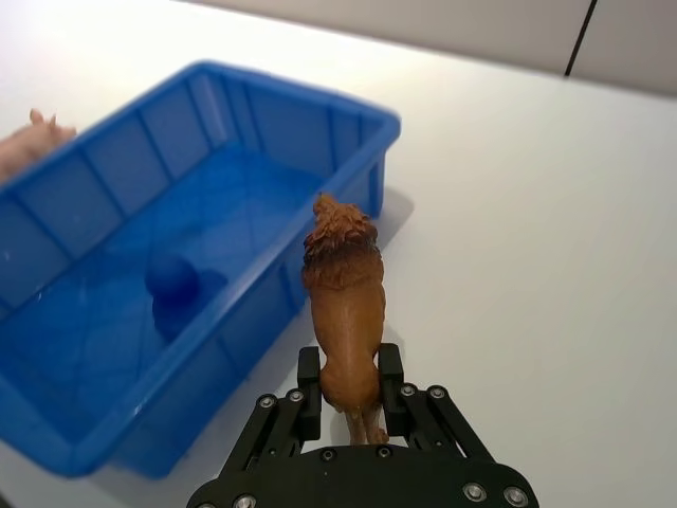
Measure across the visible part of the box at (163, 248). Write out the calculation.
True size ≈ 17.9 cm
Edges: (49, 156), (274, 338)
Apparent size = √((274 - 49)² + (338 - 156)²) = 289 px
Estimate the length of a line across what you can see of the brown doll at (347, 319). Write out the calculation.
True size ≈ 2.9 cm
Edges: (313, 321), (384, 317)
Apparent size = √((384 - 313)² + (321 - 317)²) = 71 px
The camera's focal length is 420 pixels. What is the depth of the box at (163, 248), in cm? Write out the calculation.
Depth = focal length · true size / apparent size = 420 · 17.9 / 289 = 26.0 cm
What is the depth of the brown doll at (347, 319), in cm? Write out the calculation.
Depth = focal length · true size / apparent size = 420 · 2.9 / 71 = 17.2 cm
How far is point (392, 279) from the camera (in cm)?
27.0
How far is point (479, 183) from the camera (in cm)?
32.0
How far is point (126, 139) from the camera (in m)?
0.29
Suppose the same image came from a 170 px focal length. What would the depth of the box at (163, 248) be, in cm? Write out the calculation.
Depth = focal length · true size / apparent size = 170 · 17.9 / 289 = 10.5 cm
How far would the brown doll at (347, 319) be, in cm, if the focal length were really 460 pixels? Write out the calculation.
Depth = focal length · true size / apparent size = 460 · 2.9 / 71 = 18.8 cm
